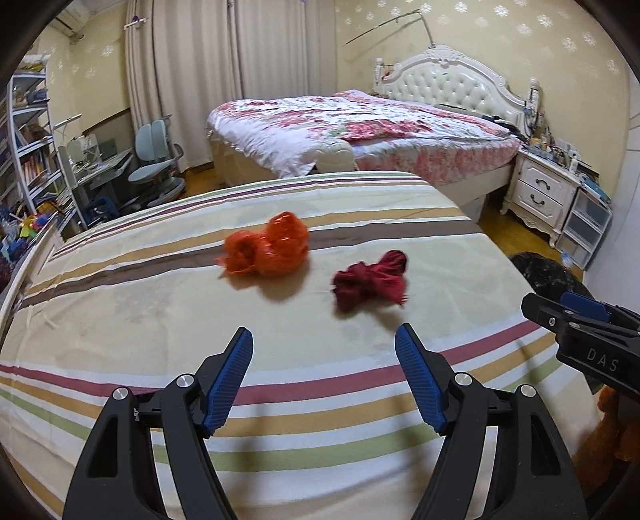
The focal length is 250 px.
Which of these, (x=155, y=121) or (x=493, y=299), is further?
(x=155, y=121)

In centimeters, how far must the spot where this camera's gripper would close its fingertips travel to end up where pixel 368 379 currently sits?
4.0

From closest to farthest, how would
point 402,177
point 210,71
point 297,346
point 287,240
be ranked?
point 297,346 < point 287,240 < point 402,177 < point 210,71

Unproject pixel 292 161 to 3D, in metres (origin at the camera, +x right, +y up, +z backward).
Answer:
(-0.076, 0.266, -0.563)

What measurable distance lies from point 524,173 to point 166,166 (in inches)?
111.58

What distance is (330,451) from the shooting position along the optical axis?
0.10 metres

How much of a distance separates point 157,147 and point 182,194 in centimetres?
55.3

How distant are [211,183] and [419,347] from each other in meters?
2.38

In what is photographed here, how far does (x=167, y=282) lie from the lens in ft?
0.65

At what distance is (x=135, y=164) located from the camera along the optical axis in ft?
5.80

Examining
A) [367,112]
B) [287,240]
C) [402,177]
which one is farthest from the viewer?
[367,112]

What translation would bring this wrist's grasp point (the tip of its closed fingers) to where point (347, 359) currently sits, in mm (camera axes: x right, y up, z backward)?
(15, -21, -13)

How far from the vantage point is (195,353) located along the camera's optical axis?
0.478 ft

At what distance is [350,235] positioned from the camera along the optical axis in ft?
0.78

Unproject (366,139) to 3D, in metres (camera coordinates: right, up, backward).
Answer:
(0.119, 0.360, -0.607)

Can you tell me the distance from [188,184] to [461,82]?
280.1 centimetres

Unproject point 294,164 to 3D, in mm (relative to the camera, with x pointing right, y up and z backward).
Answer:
(-71, 256, -562)

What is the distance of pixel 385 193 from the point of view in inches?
12.51

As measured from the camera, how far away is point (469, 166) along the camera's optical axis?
35.92 inches

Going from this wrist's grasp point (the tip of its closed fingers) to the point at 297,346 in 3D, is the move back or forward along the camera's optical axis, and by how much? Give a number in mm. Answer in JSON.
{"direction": "forward", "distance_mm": 21}

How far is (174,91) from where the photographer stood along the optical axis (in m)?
1.64

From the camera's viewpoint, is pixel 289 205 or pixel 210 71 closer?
pixel 289 205

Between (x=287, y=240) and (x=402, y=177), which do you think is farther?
(x=402, y=177)

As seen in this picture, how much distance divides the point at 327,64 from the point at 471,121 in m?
2.19

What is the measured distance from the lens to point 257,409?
0.392ft

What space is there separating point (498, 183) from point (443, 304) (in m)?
1.64

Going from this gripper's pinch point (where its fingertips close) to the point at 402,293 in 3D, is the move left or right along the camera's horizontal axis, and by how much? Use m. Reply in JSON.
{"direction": "right", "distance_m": 0.051}
